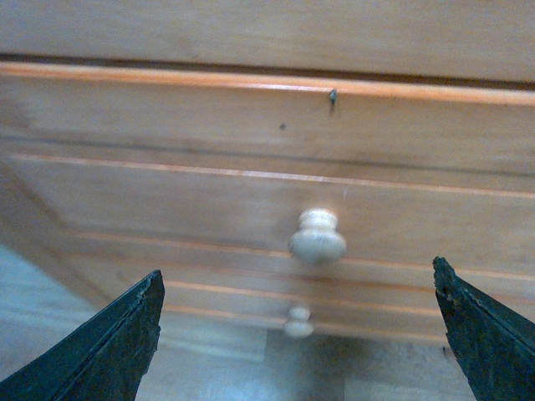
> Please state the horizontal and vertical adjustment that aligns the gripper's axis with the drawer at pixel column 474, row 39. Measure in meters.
right by 0.042, then up by 0.064
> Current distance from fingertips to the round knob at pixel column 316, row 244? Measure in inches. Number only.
1.8
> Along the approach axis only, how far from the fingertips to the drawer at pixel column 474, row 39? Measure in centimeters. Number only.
1.4
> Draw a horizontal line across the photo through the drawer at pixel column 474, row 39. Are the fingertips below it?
yes
